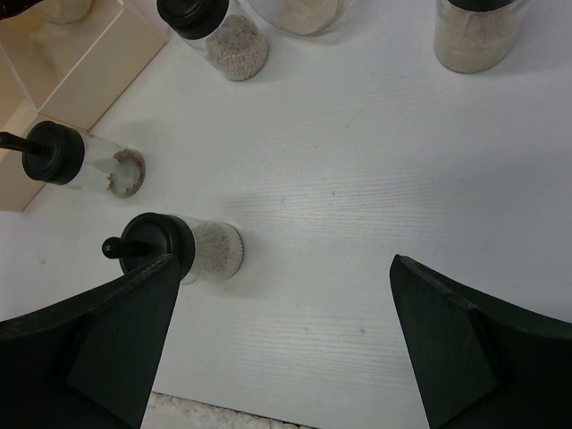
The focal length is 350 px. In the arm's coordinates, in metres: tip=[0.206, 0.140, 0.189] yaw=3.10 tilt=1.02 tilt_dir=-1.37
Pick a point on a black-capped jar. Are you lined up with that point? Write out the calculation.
Black-capped jar: at (179, 245)
Where the gripper would land if lowered straight down: (361, 258)
Offset right in the picture ≈ -0.124 m
Offset up in the picture ≈ 0.011 m
Picture right, in the arm's axes = (cos(yaw), sin(yaw)) = (cos(3.10), sin(3.10)) = (-0.999, 0.042)
Picture up, in the arm's axes = (-sin(yaw), cos(yaw)) = (-0.042, -0.999)
Move = offset right × picture right + offset up × picture up = -0.124 × (-0.999, 0.042) + 0.011 × (-0.042, -0.999) = (0.123, -0.016) m
Goal = tip + move = (0.206, 0.140) + (0.123, -0.016) = (0.329, 0.124) m
Length of the move = √(0.123² + (-0.016)²) = 0.124 m
Lined up (within 0.02 m)? 0.124 ≥ 0.02, so no
